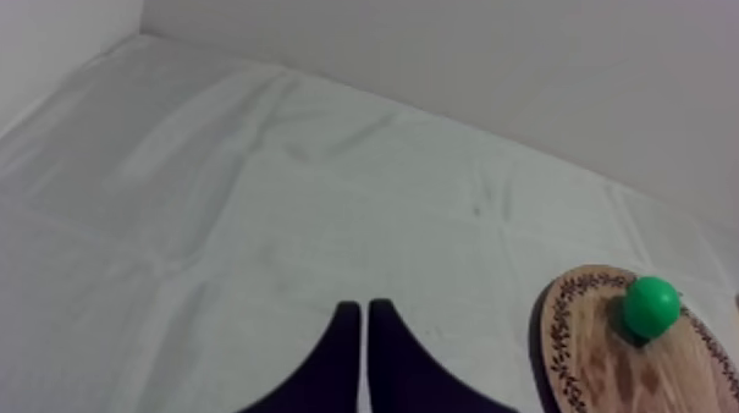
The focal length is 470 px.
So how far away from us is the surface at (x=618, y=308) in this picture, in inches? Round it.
roughly 17 inches
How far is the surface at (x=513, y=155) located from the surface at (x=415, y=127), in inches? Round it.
roughly 6 inches
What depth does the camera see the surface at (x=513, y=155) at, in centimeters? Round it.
roughly 64 centimeters
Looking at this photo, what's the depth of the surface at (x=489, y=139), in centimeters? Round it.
roughly 65 centimeters
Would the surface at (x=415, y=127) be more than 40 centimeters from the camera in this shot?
yes
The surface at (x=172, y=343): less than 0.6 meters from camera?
yes
